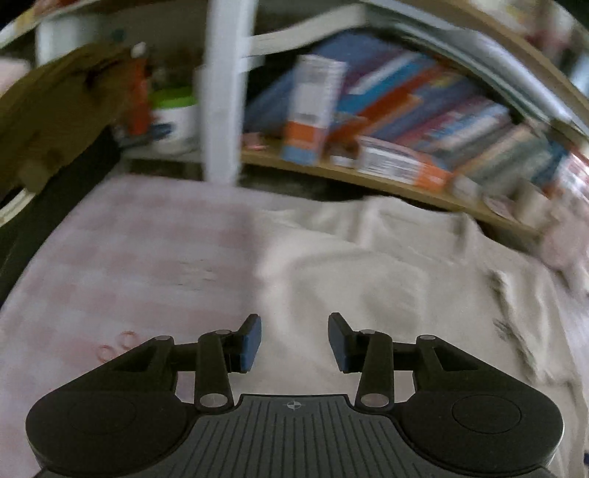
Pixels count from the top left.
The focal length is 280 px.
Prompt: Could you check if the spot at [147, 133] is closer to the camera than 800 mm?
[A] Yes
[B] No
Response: [A]

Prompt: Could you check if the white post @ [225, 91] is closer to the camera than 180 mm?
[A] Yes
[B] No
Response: [B]

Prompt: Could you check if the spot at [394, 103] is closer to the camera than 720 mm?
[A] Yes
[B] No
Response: [A]

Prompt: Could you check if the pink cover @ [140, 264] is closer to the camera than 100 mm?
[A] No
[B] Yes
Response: [A]

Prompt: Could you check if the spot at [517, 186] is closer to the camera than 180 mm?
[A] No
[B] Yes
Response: [A]

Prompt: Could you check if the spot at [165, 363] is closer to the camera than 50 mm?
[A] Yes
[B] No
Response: [B]

